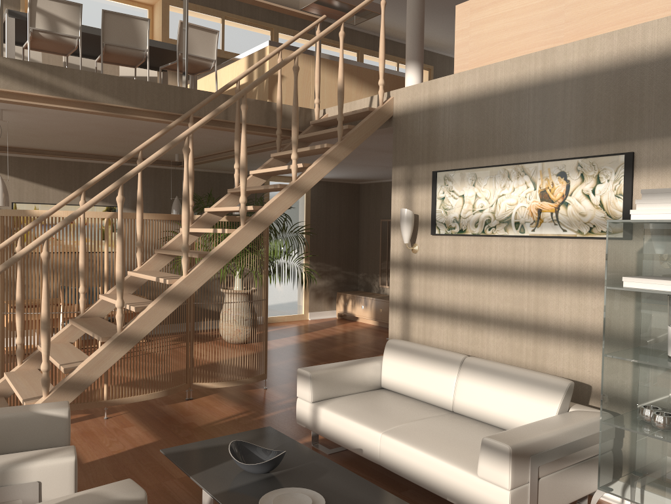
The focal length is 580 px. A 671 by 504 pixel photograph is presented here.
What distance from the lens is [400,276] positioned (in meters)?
4.78

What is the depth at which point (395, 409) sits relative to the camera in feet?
12.1

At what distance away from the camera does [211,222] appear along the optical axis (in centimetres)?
491

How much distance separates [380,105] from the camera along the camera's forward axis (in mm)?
4786

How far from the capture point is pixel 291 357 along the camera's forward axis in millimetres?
6937

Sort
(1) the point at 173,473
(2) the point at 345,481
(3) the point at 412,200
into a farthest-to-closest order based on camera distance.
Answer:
(3) the point at 412,200
(1) the point at 173,473
(2) the point at 345,481

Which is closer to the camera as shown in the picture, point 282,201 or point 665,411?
point 665,411

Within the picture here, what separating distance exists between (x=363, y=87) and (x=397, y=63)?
12.8 ft

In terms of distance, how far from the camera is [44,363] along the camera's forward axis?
3.34m

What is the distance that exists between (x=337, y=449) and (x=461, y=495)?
138 cm

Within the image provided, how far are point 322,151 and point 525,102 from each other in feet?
5.47

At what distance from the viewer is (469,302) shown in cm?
420

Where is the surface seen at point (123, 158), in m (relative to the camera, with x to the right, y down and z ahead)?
(-1.63, -0.72, 4.47)

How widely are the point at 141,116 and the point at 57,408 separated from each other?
2.51m

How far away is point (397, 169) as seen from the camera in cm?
480

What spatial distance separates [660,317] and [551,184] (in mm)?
1107

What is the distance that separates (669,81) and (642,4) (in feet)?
2.02

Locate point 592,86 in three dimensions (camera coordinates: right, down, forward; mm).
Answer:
(1523, -980, 3442)

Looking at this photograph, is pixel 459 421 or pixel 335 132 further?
pixel 335 132

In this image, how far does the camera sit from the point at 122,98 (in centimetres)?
457

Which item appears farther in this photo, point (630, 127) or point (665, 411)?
point (630, 127)

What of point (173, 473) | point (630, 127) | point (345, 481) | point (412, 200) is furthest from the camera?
point (412, 200)

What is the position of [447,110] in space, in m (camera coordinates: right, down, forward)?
(0.84, -1.06, 4.36)
